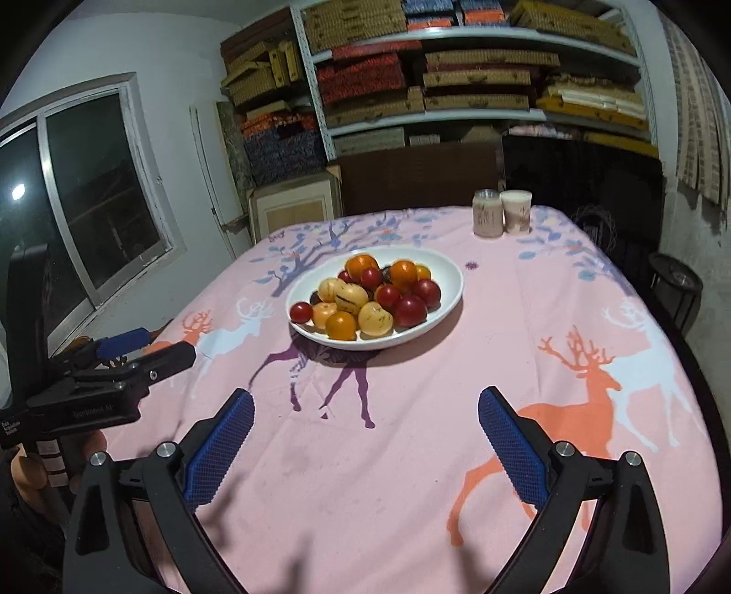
camera distance: the spot at pixel (357, 404) less than the spot at pixel (293, 354)? True or false?
=> True.
camera distance: the spot at pixel (465, 480) less than the spot at pixel (360, 170)? True or false?
=> True.
camera distance: the spot at pixel (226, 261) less than the spot at pixel (370, 342)? True or false?
=> False.
Can you measure the spot at pixel (370, 342) to the spot at pixel (226, 261)?
=> 1.611 m.
